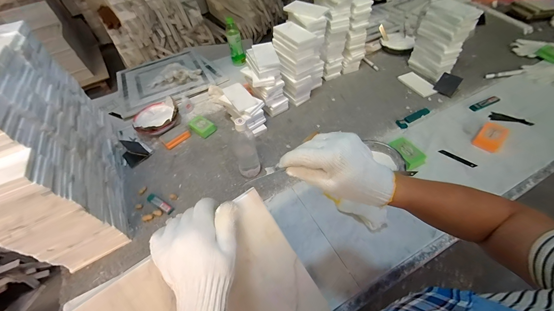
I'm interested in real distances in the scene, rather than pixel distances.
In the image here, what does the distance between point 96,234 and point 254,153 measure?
0.442 m

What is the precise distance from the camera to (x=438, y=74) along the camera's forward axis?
998mm

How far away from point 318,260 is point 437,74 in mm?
942

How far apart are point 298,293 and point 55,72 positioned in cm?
83.1

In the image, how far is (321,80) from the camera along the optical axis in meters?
1.042

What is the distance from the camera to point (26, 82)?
20.09 inches

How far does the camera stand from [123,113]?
984 mm

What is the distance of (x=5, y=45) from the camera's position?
1.654ft

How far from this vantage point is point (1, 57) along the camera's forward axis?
481 mm

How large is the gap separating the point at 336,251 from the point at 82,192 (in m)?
0.595

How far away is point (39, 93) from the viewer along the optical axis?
1.746 feet

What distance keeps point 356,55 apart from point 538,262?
955 millimetres

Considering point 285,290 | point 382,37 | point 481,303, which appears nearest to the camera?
point 481,303

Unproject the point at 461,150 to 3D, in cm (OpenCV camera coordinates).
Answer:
(59.5, -1.5, 76.4)

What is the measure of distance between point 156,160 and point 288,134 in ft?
1.563

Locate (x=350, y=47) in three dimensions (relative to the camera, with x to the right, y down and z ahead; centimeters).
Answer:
(31.5, -46.2, 100.8)

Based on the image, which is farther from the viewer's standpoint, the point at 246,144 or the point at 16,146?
the point at 246,144

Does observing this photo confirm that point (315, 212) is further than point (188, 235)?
Yes

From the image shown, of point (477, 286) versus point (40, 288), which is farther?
point (40, 288)

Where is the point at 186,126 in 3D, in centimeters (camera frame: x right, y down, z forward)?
(-34.5, -11.1, 90.4)

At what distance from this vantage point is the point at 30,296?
1385mm

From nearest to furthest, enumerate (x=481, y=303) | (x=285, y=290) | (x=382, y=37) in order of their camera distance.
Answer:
(x=481, y=303) → (x=285, y=290) → (x=382, y=37)

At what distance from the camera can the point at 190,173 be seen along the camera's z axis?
77.6cm
